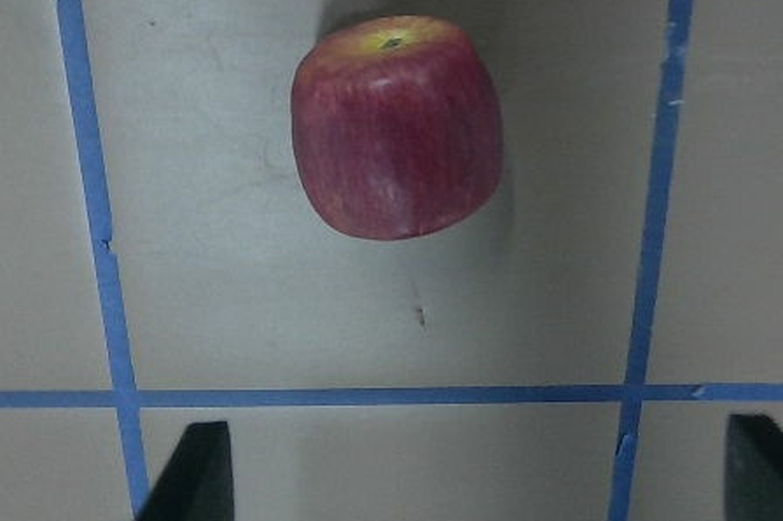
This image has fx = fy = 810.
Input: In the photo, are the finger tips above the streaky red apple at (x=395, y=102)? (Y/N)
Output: N.
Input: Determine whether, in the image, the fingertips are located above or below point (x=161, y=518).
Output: The fingertips appear above point (x=161, y=518) in the image.
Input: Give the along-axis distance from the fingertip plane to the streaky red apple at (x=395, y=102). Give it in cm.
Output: 10.5 cm from the fingertips.
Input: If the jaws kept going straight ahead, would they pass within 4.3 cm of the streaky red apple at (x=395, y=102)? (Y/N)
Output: N.
